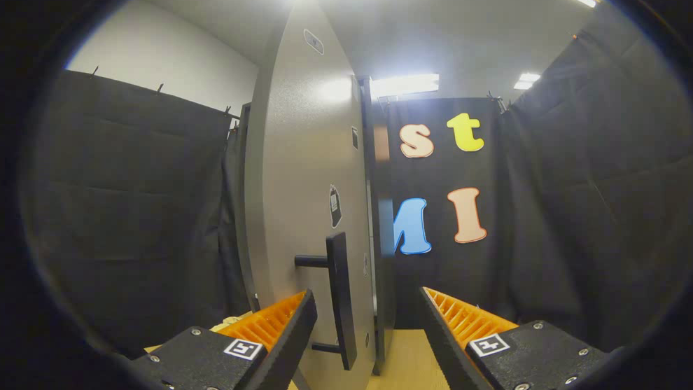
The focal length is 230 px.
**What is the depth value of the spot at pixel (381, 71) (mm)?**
Its depth is about 2334 mm.

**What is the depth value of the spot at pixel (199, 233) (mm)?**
Its depth is about 1109 mm.

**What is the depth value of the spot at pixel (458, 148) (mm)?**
Its depth is about 1035 mm.

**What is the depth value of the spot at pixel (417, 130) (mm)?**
Its depth is about 1132 mm.

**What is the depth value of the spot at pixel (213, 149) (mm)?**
Its depth is about 1313 mm.

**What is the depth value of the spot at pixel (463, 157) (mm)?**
Its depth is about 1016 mm.

